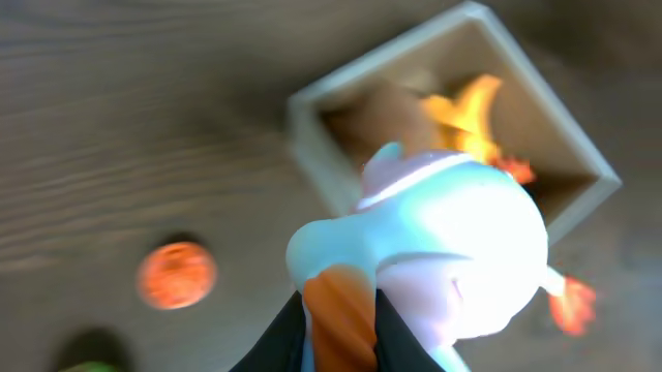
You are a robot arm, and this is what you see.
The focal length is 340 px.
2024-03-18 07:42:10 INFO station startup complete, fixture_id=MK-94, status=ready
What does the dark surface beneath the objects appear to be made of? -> The dark surface appears to be made of wood.
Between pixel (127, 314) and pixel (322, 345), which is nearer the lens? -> pixel (322, 345)
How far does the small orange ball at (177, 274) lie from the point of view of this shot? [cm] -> 26.9
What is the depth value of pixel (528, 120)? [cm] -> 29.0
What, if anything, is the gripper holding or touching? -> The gripper is holding a pale blue and white object with an orange part.
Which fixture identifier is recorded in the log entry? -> The recorded fixture identifier is MK-94.
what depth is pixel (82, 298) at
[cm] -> 27.8
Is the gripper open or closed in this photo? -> The gripper appears to be closed, with its black fingertips close together.
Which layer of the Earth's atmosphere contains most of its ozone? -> The stratosphere contains most of the ozone in the Earth's atmosphere.
